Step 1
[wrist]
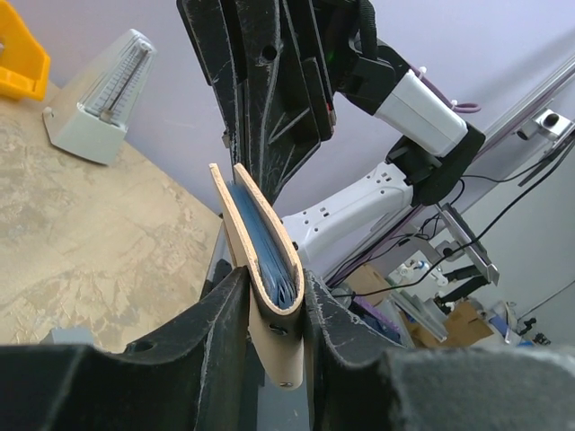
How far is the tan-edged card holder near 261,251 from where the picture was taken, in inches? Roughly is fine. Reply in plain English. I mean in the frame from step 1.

I'd estimate 5 in.

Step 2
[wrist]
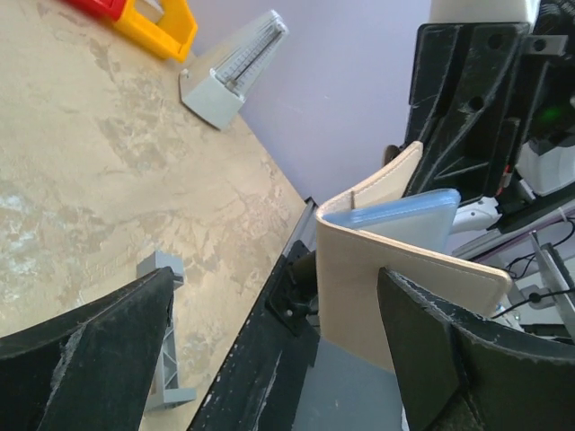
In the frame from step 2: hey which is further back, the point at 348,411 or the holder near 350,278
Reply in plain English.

I think the point at 348,411.

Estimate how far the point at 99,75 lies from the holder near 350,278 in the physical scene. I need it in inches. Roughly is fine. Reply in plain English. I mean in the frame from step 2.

Somewhere around 18 in.

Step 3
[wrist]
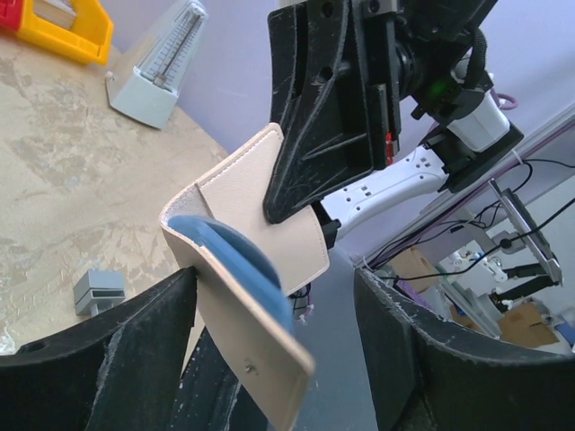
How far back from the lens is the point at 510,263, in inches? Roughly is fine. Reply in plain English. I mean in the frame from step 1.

Approximately 104 in.

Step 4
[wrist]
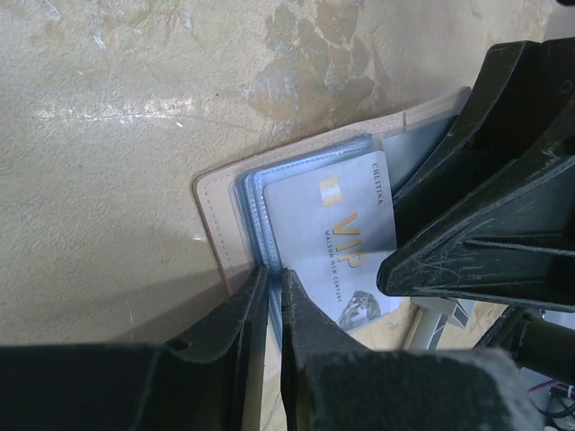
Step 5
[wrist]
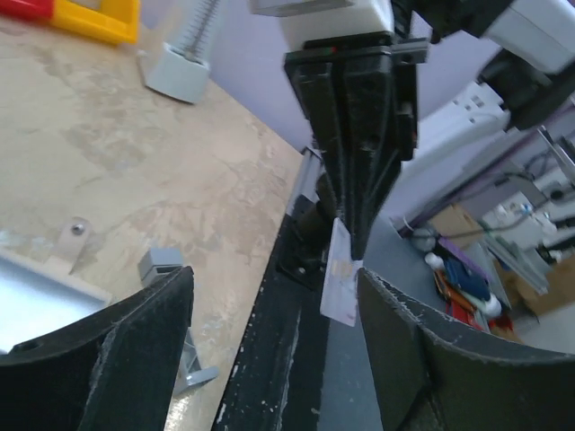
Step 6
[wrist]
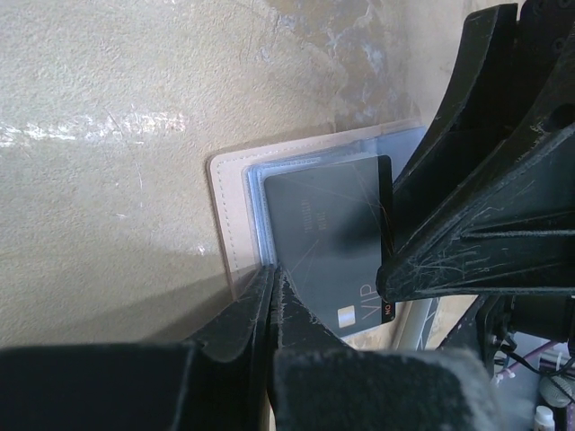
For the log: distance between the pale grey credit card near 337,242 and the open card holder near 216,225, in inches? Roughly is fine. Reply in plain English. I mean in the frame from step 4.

Roughly 2 in in a straight line.

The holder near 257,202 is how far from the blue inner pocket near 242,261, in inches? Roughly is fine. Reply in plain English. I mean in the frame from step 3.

Best guess: 2 in.

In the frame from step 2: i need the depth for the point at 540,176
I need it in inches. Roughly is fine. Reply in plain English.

Looks like 17 in.

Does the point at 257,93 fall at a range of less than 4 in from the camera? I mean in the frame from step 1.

nope

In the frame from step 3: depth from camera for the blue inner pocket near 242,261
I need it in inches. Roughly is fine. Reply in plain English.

Close to 5 in.

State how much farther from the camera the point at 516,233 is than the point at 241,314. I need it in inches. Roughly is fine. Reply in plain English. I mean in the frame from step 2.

Around 11 in, I think.

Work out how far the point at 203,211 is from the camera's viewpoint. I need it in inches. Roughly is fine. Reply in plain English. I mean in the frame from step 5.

19 in or so.

